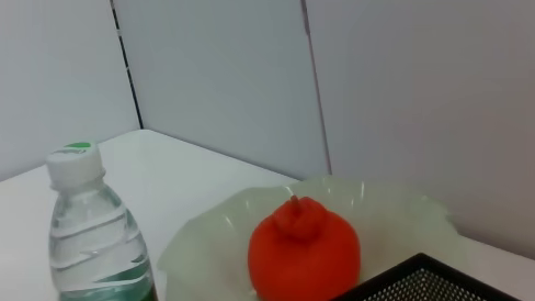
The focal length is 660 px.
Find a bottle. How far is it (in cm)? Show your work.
Pixel: (105, 267)
Edge pixels: (50, 264), (145, 243)
Span in pixels = sqrt((145 - 50)^2 + (264 - 243)^2) = 97 px
Actual span: about 5.9 cm
Distance = focal length * actual span / span in pixels = 660 * 5.9 / 97 = 40.1 cm
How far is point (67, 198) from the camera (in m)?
0.400
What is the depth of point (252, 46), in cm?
72.8
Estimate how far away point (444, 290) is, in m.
0.335
